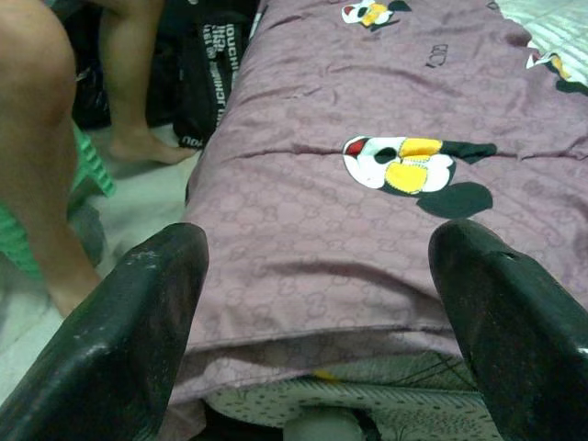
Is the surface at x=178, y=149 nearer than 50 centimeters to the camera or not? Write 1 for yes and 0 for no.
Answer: 0
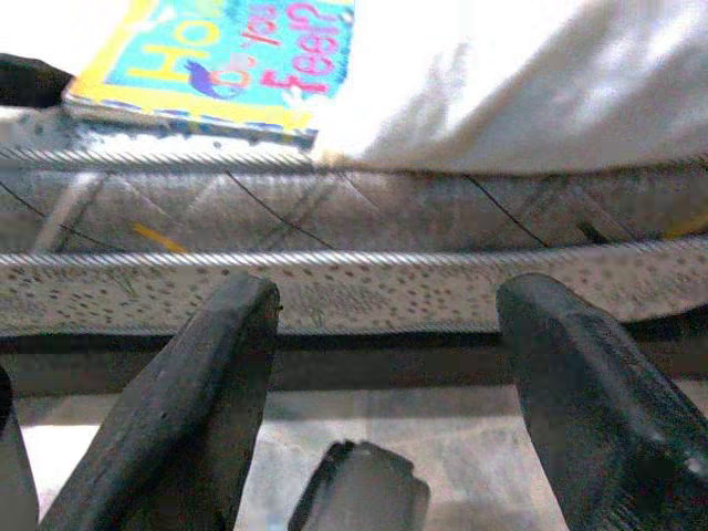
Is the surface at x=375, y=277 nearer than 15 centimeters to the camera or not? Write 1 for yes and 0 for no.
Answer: 0
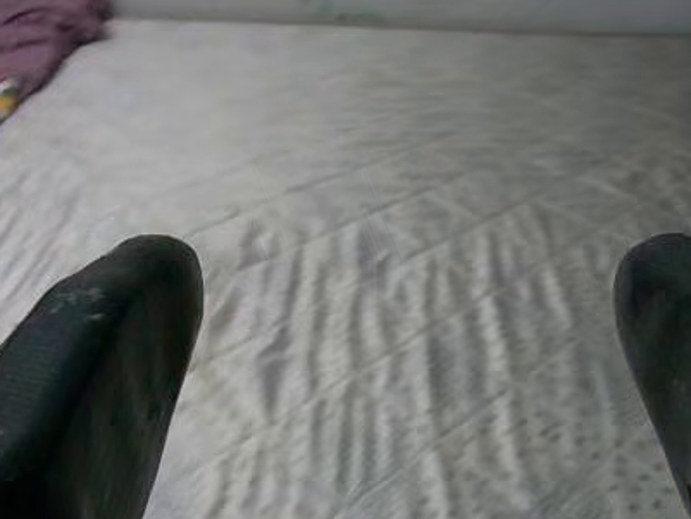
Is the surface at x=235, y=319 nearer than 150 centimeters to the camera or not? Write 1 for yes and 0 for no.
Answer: 1
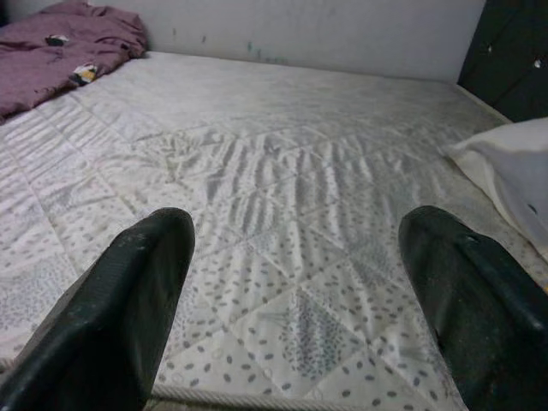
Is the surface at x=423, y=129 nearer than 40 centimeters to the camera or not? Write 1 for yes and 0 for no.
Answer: 0
